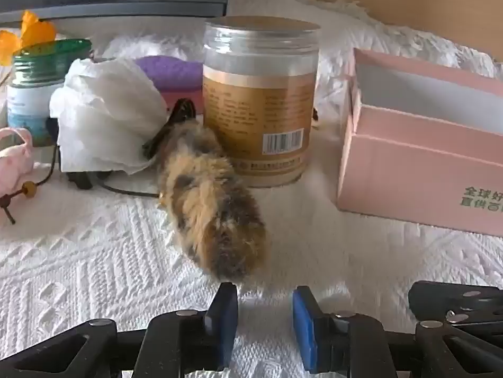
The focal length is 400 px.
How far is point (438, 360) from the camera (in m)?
0.07
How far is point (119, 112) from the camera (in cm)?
22.9
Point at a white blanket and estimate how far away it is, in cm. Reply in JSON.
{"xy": [51, 266], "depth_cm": 17.7}
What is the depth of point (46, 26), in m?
0.26
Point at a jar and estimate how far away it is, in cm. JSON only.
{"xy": [260, 102], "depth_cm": 22.7}
